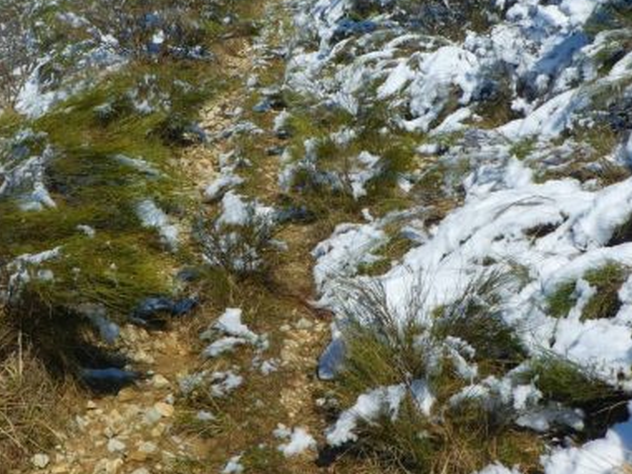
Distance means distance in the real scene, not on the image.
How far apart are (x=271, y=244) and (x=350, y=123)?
1.67 meters

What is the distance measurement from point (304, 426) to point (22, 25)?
626 cm

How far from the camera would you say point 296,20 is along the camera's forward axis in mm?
9096

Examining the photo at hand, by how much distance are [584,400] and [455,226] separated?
1.29 metres

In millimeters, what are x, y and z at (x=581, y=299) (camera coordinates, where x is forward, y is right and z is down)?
(2702, 1056, 241)

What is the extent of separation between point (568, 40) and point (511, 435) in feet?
10.3

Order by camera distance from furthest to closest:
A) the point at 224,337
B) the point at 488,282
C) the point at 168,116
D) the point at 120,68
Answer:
1. the point at 120,68
2. the point at 168,116
3. the point at 224,337
4. the point at 488,282

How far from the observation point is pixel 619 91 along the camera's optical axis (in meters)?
3.81

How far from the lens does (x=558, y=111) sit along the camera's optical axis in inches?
162

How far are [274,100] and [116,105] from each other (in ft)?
6.04

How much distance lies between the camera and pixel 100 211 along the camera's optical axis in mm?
3529

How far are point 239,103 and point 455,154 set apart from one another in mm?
2907

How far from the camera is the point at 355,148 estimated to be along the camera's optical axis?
5006 millimetres

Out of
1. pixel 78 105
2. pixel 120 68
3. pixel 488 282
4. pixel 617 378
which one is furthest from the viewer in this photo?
pixel 120 68

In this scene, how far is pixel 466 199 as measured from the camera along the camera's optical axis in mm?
3985

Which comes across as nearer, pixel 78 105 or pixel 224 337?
pixel 224 337

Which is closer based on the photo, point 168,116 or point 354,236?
point 354,236

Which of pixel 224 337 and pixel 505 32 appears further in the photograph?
pixel 505 32

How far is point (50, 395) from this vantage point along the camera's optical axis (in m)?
2.99

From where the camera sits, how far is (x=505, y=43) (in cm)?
508

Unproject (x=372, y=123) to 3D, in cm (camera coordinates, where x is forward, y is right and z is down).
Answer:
(531, 45, -90)

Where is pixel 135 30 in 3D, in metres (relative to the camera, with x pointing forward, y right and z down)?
(7.47, -1.98, -2.29)

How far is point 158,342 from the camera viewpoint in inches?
139
